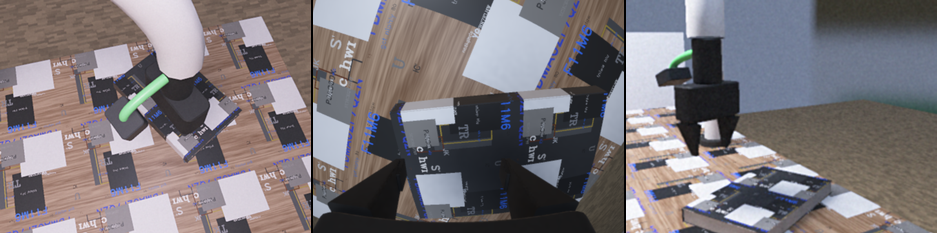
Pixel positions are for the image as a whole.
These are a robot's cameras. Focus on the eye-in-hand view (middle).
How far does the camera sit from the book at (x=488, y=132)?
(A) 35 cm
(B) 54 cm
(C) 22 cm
(C)
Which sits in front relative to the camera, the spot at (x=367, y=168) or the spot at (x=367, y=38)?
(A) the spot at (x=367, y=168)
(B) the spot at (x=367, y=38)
(B)
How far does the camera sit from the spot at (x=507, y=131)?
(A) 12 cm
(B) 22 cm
(B)
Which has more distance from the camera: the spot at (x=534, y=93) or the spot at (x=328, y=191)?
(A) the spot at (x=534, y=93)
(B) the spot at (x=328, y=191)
(B)
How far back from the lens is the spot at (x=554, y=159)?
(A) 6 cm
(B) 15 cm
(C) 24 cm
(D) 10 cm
(C)
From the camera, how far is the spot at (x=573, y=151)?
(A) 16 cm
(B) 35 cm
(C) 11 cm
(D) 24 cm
(D)
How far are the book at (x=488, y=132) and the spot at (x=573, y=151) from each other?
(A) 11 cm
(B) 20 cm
(A)
